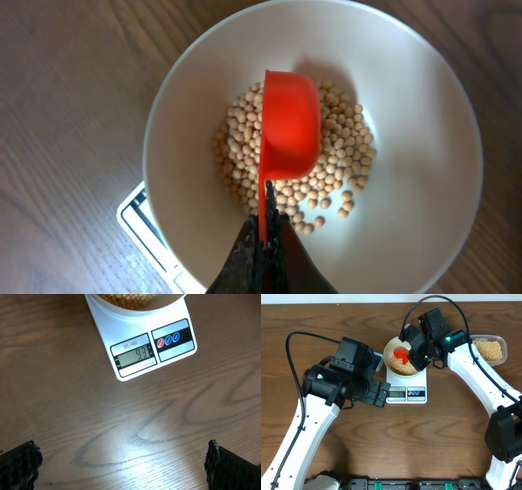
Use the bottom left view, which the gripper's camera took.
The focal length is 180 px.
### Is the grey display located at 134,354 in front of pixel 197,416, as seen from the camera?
Yes.

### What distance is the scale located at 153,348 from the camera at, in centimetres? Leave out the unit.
29.6

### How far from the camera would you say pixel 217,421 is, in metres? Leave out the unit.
0.343

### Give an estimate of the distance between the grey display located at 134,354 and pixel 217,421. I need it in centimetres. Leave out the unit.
20.6

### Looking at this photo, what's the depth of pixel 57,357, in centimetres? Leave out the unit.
29.1

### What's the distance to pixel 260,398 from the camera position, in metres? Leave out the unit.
0.353

